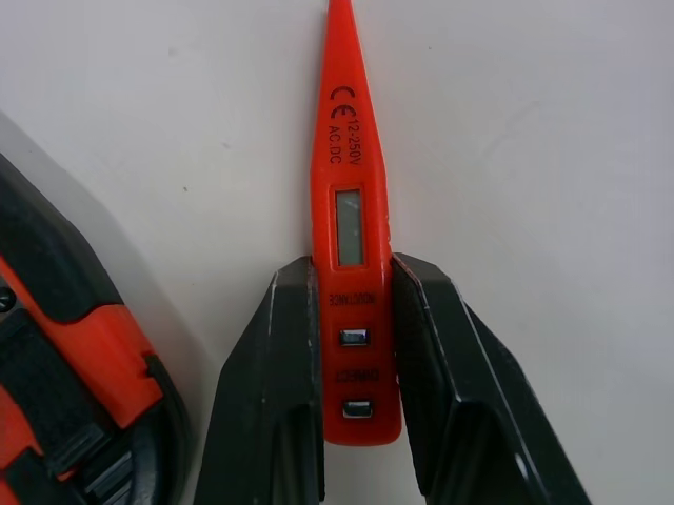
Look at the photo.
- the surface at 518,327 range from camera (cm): 10.0
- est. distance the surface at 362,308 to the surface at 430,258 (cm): 2.3
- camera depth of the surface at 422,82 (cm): 10.3
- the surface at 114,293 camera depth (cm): 9.5
